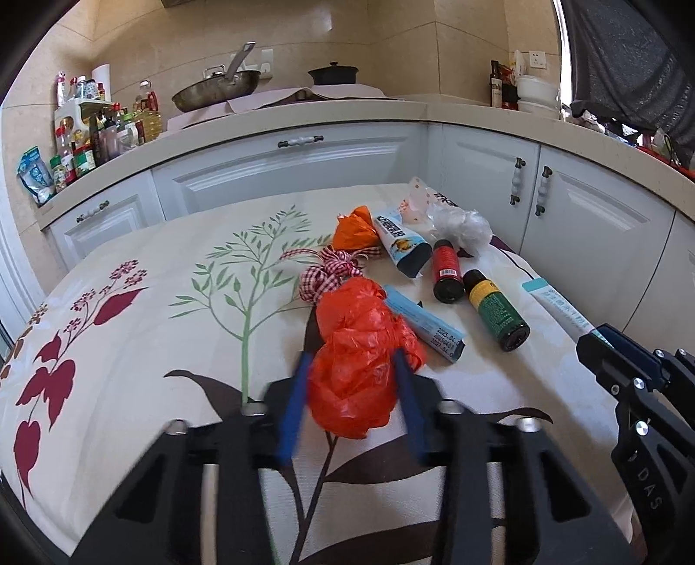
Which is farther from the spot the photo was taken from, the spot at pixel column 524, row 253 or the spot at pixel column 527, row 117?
the spot at pixel column 524, row 253
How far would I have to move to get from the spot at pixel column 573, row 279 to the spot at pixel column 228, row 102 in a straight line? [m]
approx. 1.009 metres
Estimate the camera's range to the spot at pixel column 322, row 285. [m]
approx. 0.182 metres
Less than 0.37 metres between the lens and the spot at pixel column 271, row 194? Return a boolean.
false
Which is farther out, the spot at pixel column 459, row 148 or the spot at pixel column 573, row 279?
the spot at pixel column 459, row 148
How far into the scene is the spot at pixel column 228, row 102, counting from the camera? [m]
approx. 0.569 metres
